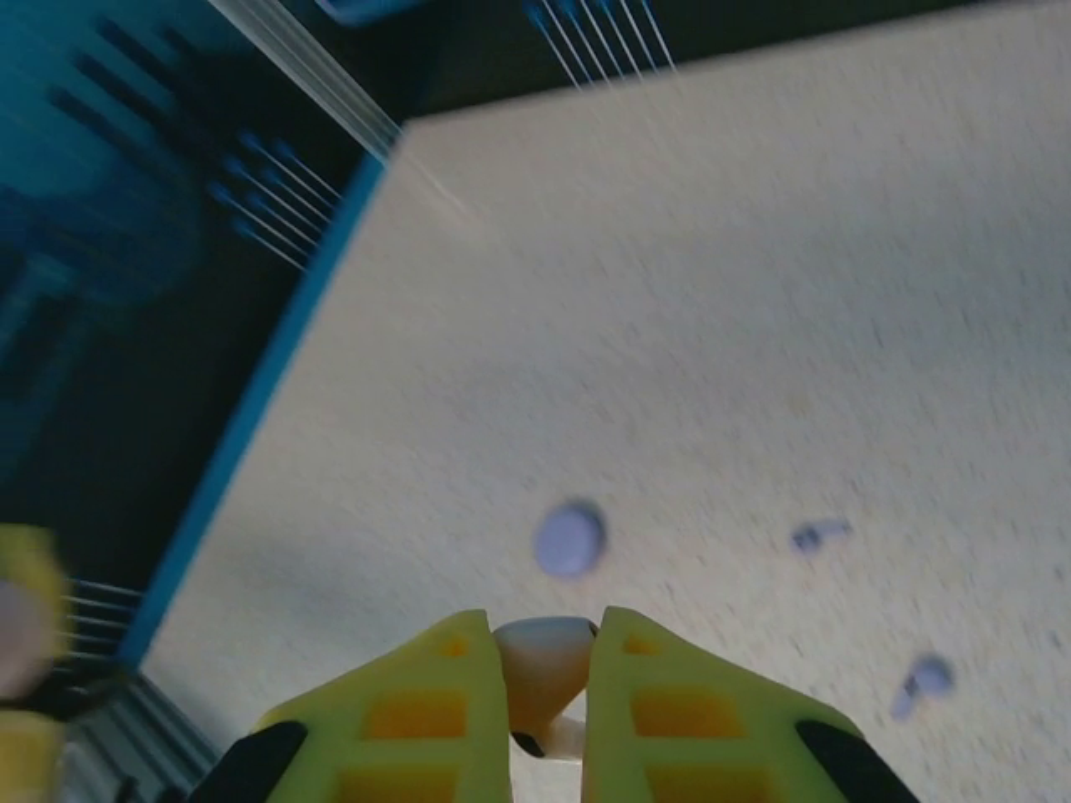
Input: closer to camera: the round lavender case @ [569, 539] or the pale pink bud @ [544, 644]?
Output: the pale pink bud
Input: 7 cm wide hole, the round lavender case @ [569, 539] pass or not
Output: yes
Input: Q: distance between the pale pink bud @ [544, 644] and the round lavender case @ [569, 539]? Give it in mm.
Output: approximately 352 mm
